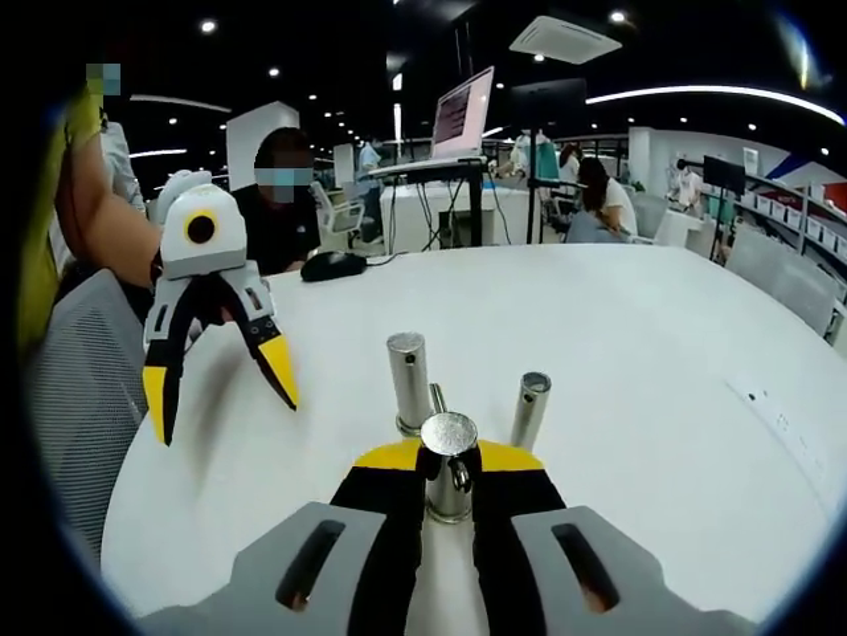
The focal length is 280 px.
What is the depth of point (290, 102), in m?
3.161
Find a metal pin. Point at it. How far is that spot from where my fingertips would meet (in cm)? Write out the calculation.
Where the fingertips would meet: at (448, 449), depth ≈ 12.5 cm
Metal pin: at (406, 354), depth ≈ 13.7 cm
Forward = object depth - fingertip depth = 13.7 - 12.5 = 1.2 cm
Right of the fingertips ≈ -2.0 cm
Down from the fingertips ≈ -4.5 cm
Distance = sqrt(forward^2 + right^2 + down^2) = sqrt(1.2^2 + (-2.0)^2 + (-4.5)^2) = 5.1 cm
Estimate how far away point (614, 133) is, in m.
4.042
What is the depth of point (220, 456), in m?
0.134
